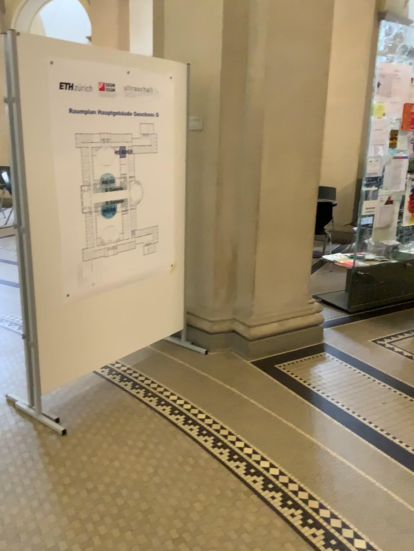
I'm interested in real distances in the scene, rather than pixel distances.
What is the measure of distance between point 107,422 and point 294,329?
1573 mm

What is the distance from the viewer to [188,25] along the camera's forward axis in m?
3.22

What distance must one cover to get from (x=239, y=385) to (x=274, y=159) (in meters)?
1.49

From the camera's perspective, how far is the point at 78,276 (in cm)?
270

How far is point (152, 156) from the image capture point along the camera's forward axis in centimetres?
298

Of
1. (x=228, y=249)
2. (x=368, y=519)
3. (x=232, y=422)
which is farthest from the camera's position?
(x=228, y=249)

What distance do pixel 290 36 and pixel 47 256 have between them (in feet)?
6.60

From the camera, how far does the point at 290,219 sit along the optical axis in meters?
3.42

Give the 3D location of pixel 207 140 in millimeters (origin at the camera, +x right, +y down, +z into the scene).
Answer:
(2, -896, 3247)

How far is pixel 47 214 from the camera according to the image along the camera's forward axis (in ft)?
8.07

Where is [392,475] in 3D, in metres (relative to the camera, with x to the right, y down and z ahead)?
(0.86, 0.93, 2.30)

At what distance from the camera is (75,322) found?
2759 mm

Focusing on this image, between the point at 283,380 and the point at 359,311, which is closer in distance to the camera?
the point at 283,380

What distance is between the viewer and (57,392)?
9.37 feet

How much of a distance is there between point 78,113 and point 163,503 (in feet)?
6.22

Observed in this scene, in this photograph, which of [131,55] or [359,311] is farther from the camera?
[359,311]

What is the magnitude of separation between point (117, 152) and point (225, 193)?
88 centimetres

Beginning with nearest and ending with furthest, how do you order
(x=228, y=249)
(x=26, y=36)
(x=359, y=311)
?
(x=26, y=36) < (x=228, y=249) < (x=359, y=311)

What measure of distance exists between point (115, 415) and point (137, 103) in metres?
1.76

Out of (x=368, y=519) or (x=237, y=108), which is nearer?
(x=368, y=519)

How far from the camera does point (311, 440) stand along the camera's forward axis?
8.33 feet

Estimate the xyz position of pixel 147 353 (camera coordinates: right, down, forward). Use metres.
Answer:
(-0.41, 0.54, 3.41)

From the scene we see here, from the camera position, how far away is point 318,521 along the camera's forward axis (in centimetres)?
202
